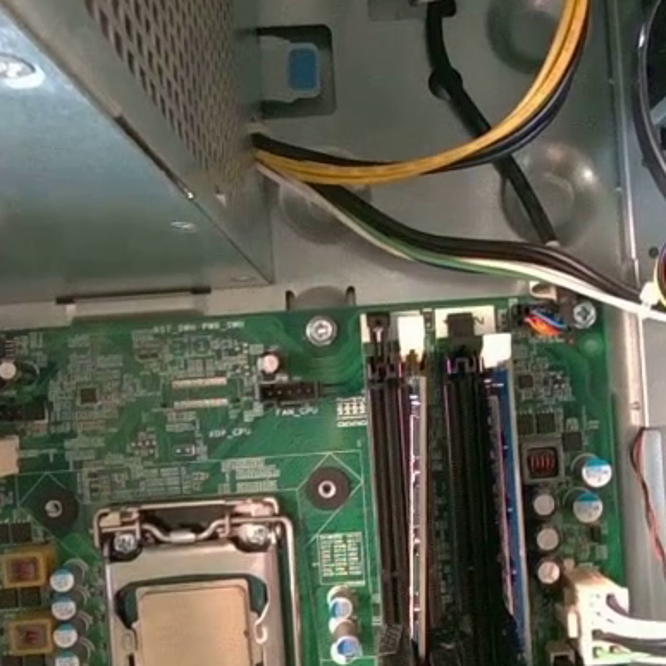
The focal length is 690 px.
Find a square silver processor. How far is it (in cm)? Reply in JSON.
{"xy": [195, 656], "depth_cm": 18.2}
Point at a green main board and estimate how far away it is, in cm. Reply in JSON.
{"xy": [157, 415], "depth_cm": 18.8}
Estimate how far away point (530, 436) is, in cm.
18.8
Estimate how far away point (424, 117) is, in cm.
20.0
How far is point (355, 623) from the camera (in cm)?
18.8
